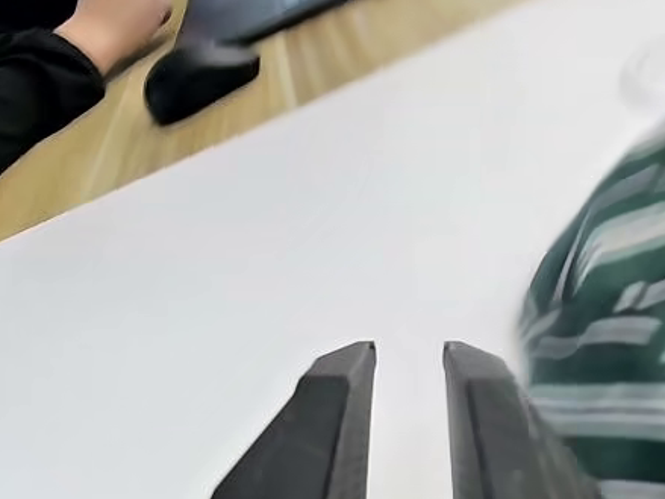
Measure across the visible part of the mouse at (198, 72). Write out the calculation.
True size ≈ 8.9 cm
Edges: (145, 103), (243, 47)
Size in the image = √((243 − 145)² + (103 − 47)²) = 113 px
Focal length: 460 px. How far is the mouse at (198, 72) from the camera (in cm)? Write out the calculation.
Distance = focal length × true size ÷ size in the image = 460 × 8.9 ÷ 113 = 36.2 cm
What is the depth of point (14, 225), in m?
0.333
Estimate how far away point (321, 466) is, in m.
0.062
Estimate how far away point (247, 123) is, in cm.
32.1
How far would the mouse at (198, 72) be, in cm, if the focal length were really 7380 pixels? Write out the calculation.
Distance = focal length × true size ÷ size in the image = 7380 × 8.9 ÷ 113 = 581.3 cm
